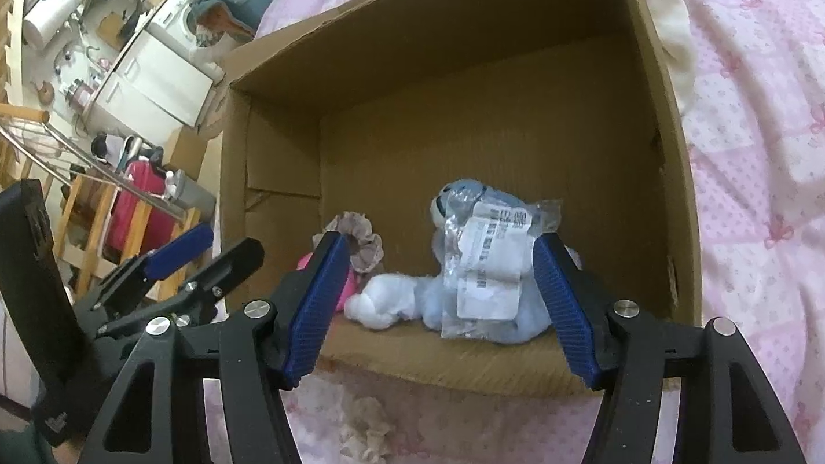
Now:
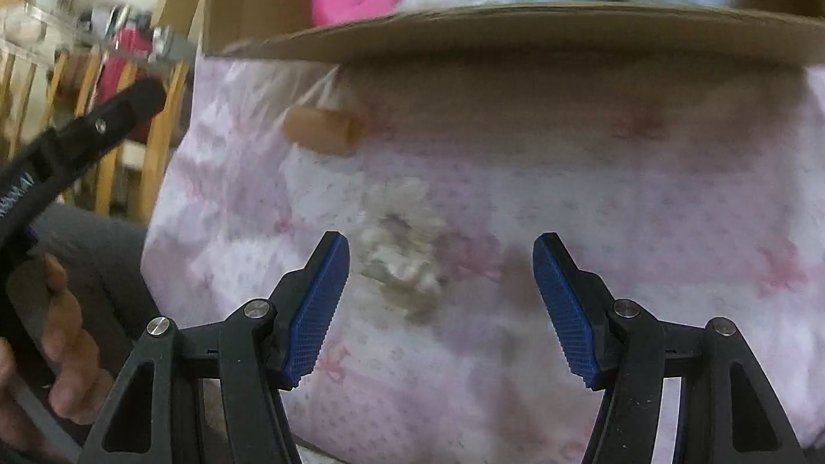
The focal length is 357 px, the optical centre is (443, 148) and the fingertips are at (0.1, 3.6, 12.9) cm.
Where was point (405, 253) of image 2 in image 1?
[365, 441]
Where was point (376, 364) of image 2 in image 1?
out of view
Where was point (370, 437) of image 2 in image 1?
out of view
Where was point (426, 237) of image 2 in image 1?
[379, 431]
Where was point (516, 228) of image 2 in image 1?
[433, 430]
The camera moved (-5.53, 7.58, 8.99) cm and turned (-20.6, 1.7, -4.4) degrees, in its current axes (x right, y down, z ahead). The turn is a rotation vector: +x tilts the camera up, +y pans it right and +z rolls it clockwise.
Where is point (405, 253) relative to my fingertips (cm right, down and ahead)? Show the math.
Match in image 1: (365, 441)
Lens distortion: too large to triangulate
Depth: about 13.6 cm
Right of the camera: about -1.5 cm
Down from the camera: about 4.2 cm
Offset = (right, down, depth) - fingertips = (-1.5, 4.2, 13.6) - (0.1, 3.6, 12.9) = (-1.6, 0.6, 0.7) cm
Between the fingers? maybe
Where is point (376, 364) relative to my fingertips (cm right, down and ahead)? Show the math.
Match in image 1: out of view, so can't triangulate
Depth: about 14.4 cm
Right of the camera: about -3.2 cm
Down from the camera: about 10.2 cm
Offset = (right, down, depth) - fingertips = (-3.2, 10.2, 14.4) - (0.1, 3.6, 12.9) = (-3.3, 6.6, 1.5) cm
Between the fingers? no
